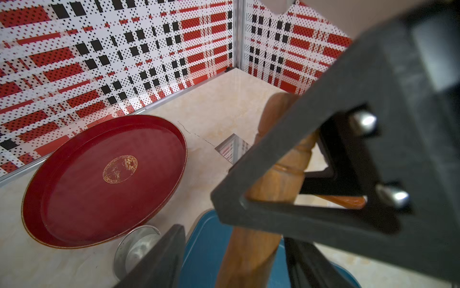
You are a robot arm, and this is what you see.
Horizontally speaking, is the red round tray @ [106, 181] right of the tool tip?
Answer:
No.
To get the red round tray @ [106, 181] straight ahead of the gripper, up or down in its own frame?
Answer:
Down.
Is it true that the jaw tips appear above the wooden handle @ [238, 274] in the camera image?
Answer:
Yes.
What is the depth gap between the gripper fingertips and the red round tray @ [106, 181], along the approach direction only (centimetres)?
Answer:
Approximately 20.9 cm.
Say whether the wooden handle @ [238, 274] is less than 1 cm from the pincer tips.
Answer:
No.
